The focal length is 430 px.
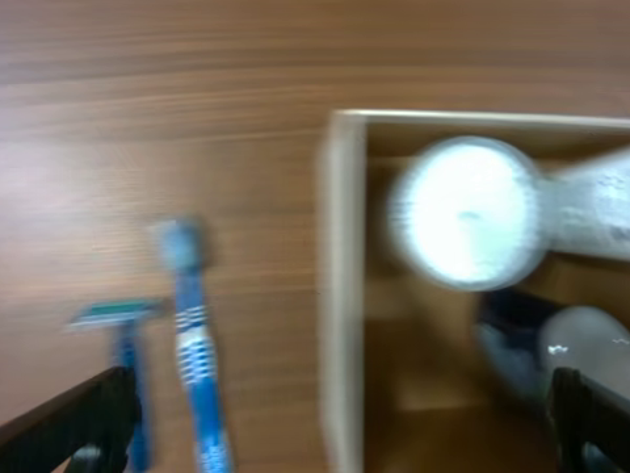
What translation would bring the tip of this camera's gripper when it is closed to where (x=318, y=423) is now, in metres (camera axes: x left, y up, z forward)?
(0.003, -0.097, 0.202)

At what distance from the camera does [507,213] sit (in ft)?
0.723

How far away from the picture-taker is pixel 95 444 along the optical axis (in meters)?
0.084

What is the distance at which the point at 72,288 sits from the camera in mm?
287

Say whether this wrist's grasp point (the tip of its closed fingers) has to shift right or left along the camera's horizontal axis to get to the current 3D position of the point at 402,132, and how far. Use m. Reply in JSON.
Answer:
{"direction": "right", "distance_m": 0.040}

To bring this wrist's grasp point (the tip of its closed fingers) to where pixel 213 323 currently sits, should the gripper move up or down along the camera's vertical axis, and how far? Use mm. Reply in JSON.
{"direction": "down", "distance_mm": 25}

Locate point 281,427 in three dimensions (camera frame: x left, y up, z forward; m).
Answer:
(0.023, -0.132, 0.296)

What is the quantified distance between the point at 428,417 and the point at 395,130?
0.205m

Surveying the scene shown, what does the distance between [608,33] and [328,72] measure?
0.219m

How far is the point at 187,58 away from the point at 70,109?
0.082 m

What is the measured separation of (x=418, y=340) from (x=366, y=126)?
0.166 meters

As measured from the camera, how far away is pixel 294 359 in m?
0.296

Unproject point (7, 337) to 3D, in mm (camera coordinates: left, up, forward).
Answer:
(196, -64, 285)

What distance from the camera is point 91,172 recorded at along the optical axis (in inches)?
11.32

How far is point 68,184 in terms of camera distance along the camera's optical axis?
0.287m

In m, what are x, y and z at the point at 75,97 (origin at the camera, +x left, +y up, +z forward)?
(0.155, 0.090, 0.287)

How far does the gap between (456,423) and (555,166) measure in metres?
0.199

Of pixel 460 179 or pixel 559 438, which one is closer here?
pixel 559 438

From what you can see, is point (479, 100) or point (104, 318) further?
point (479, 100)

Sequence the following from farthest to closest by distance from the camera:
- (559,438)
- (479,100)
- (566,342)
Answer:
(479,100) → (566,342) → (559,438)

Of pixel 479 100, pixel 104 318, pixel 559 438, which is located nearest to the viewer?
pixel 559 438

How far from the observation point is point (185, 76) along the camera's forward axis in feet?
0.955

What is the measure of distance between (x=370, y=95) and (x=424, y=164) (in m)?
0.105

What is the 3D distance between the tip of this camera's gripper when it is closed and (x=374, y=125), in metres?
0.142

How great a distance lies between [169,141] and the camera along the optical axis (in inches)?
11.44

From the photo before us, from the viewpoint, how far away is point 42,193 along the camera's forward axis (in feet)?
0.938
